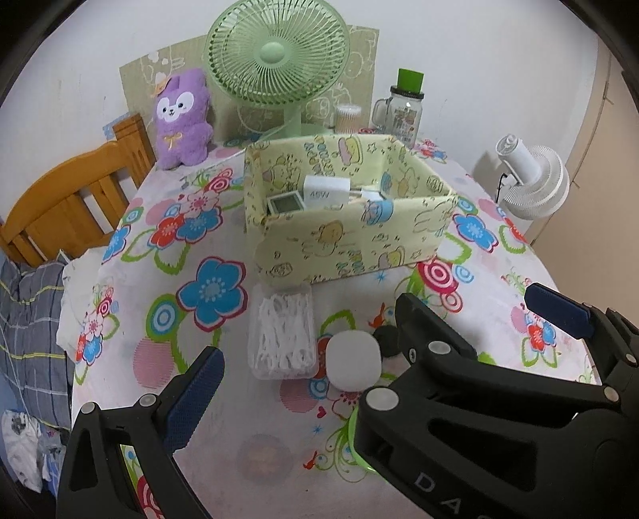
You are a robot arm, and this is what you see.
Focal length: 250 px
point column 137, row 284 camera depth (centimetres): 25.1
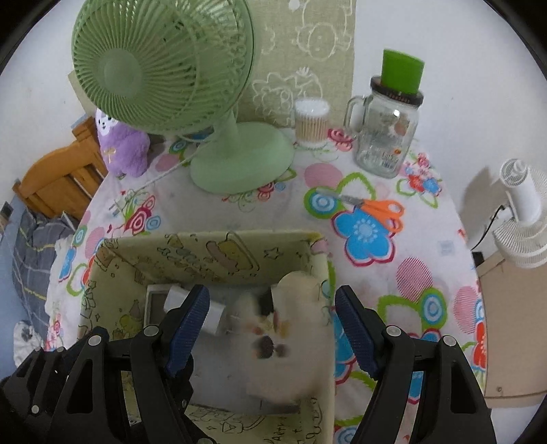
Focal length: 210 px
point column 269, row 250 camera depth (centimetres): 14.6
